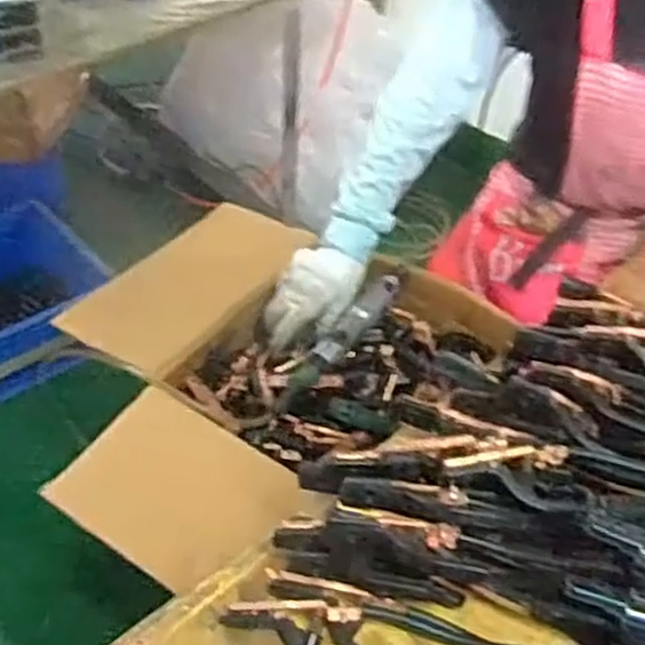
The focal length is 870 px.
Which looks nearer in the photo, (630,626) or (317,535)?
(630,626)

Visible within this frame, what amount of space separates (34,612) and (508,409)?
110.8 cm

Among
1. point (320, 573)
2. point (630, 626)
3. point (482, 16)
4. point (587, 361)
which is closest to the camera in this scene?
point (630, 626)

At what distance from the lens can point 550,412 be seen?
0.716 m

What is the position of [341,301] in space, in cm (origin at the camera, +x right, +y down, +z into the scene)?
(2.4, -2.2, 111.9)

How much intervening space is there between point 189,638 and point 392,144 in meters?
0.685

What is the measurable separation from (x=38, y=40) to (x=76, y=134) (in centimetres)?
153.4

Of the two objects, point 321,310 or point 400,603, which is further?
point 321,310

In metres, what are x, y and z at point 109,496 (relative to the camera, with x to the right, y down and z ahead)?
(-0.228, 0.187, 0.905)

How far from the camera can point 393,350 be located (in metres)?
1.186

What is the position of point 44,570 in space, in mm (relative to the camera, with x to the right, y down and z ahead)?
(-506, 449, 1520)

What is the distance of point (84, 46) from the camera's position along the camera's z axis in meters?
1.300

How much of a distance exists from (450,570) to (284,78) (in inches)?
57.76

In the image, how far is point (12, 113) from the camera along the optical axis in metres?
2.145

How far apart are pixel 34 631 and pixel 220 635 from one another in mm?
1034

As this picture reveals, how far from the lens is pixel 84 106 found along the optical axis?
8.738 feet

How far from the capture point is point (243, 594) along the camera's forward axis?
64.9cm

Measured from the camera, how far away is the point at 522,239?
3.878 ft

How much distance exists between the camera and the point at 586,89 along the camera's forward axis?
1.013 metres

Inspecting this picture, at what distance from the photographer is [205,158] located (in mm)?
2377

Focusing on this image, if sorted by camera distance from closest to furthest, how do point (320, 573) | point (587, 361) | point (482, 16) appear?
point (320, 573) → point (587, 361) → point (482, 16)

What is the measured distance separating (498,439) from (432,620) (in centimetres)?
15.3
